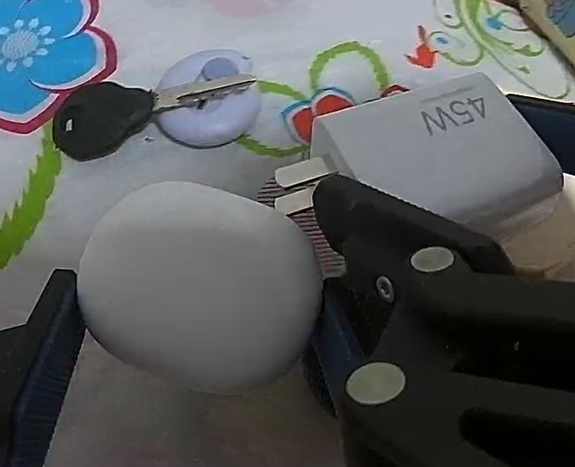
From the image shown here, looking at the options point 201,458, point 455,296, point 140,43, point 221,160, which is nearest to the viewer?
point 455,296

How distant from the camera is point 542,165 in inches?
4.98

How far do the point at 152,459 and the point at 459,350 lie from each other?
96 mm

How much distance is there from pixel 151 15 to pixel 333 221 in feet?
0.48

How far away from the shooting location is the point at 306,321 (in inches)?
4.30

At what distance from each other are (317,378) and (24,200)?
11.1 cm

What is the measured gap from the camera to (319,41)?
0.700 feet

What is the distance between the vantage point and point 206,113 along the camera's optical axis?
0.585 feet

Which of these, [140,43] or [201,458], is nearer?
[201,458]

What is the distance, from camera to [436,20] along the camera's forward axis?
0.762 feet

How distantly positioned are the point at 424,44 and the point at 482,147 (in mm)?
112

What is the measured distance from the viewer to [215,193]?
0.12 meters

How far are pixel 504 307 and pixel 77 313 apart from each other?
0.277 ft

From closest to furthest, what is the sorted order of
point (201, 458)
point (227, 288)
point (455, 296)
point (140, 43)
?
point (455, 296)
point (227, 288)
point (201, 458)
point (140, 43)

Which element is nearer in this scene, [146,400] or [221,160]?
[146,400]

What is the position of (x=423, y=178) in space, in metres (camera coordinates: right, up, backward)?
(0.034, 0.012, -0.125)

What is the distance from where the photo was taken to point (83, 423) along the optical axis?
0.13 metres

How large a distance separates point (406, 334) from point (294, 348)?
0.04m

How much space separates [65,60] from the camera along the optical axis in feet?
0.63

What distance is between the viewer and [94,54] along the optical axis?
0.20 metres

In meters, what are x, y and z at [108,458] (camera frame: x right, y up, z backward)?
(-0.046, -0.064, -0.130)

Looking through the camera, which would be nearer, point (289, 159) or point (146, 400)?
point (146, 400)

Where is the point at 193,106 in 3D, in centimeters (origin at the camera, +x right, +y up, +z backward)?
(-3.3, 4.4, -17.9)
